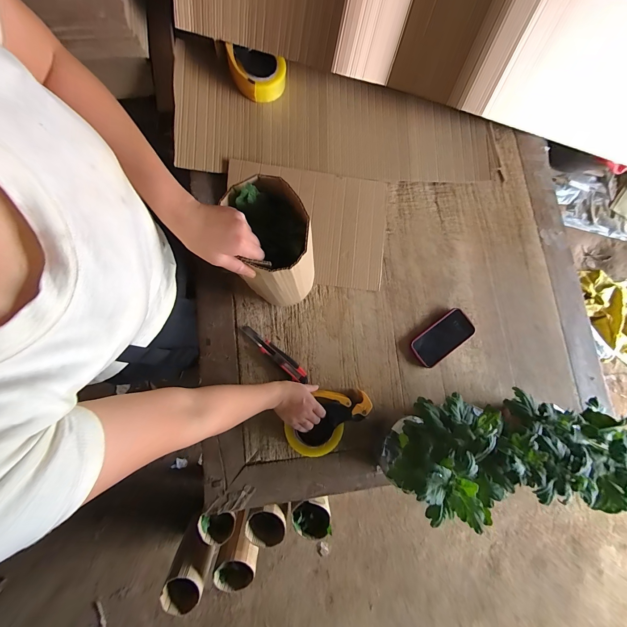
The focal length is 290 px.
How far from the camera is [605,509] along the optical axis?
0.48m

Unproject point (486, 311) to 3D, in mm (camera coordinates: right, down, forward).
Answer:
(430, -5, 711)

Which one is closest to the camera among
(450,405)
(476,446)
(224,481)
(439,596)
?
(476,446)

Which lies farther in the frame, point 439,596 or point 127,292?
point 439,596

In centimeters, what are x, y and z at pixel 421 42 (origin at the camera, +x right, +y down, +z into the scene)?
(28.8, -72.1, 75.9)

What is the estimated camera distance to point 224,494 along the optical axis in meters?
0.59

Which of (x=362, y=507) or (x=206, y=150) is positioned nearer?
(x=206, y=150)

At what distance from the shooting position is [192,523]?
1025 millimetres

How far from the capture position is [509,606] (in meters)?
1.14

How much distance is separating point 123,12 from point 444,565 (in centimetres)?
194.9

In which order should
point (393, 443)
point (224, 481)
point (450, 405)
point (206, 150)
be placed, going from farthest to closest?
point (206, 150), point (224, 481), point (393, 443), point (450, 405)

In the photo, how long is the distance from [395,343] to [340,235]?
296 mm

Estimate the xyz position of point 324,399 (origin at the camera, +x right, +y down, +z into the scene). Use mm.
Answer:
(23, 178, 589)

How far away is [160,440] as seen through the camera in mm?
297

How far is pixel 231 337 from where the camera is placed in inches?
25.49

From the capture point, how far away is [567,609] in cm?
113.7

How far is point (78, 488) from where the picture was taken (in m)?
0.20

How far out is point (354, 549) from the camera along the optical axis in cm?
116.0

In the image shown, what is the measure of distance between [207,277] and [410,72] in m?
0.82

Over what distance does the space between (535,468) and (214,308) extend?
2.095 feet

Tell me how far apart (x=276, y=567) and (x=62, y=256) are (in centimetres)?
140.6

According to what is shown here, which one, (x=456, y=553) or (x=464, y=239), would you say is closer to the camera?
(x=464, y=239)

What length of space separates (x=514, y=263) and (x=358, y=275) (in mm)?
420
